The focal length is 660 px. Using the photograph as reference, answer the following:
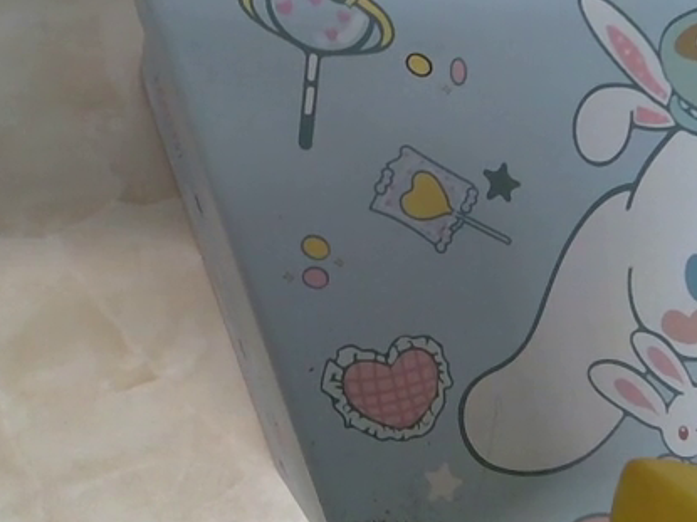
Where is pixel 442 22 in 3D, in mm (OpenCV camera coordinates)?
(14, -35, 98)

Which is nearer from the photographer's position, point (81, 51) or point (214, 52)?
point (214, 52)

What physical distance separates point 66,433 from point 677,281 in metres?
0.133

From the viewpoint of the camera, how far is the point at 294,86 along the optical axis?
90mm

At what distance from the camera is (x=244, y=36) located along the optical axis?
0.289 feet

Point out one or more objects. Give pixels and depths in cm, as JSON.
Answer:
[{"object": "tin box", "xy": [425, 175], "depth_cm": 9.7}]

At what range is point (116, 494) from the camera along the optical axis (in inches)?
6.20

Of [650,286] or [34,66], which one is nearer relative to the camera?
[650,286]

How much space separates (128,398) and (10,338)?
1.23 inches

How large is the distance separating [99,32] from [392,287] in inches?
4.08

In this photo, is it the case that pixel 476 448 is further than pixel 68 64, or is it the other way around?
pixel 68 64

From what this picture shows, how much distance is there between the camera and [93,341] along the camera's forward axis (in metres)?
0.154

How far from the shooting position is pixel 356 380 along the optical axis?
97 millimetres

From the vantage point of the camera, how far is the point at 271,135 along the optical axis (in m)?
0.090

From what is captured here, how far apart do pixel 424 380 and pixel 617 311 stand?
3.5 cm

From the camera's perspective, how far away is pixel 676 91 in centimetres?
11.2

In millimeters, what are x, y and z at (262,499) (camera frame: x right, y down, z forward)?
(-22, 61, 170)

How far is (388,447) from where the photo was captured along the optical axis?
0.099 m
